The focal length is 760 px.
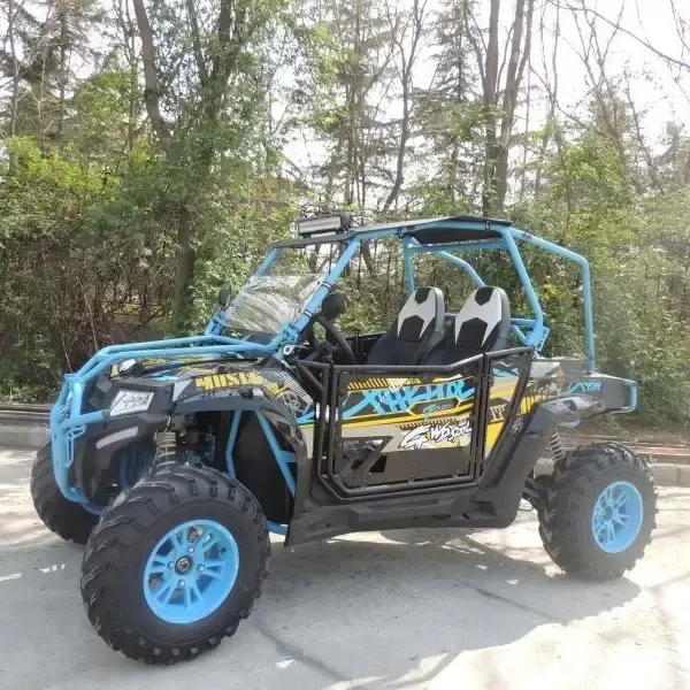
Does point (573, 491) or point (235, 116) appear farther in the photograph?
point (235, 116)

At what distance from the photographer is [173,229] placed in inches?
400

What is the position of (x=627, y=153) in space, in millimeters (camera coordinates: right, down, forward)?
(4841, -3283, 13031)

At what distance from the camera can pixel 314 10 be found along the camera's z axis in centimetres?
1050

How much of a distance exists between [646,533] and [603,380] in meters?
0.94

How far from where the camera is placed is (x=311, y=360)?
389 cm

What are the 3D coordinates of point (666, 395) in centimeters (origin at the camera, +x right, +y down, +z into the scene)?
(383, 60, 905)

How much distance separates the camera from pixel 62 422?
3525 millimetres

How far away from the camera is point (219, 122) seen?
9320 mm

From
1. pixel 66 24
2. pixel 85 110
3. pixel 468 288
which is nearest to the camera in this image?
pixel 468 288

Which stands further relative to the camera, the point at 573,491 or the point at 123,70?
the point at 123,70

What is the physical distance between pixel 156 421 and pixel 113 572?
0.65 m

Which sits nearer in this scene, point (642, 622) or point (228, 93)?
point (642, 622)

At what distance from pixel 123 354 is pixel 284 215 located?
721cm

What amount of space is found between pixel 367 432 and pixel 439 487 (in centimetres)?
56

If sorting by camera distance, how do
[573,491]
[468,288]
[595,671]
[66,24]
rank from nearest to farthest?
[595,671] < [573,491] < [468,288] < [66,24]

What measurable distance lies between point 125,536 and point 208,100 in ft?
24.6

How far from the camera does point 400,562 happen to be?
15.1 ft

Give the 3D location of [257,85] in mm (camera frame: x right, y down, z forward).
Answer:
(-1107, -3263, 9562)

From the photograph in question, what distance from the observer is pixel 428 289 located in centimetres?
500

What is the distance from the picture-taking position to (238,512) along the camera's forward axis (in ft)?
10.9

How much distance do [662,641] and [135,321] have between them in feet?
27.6

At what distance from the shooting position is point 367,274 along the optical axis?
9273 mm
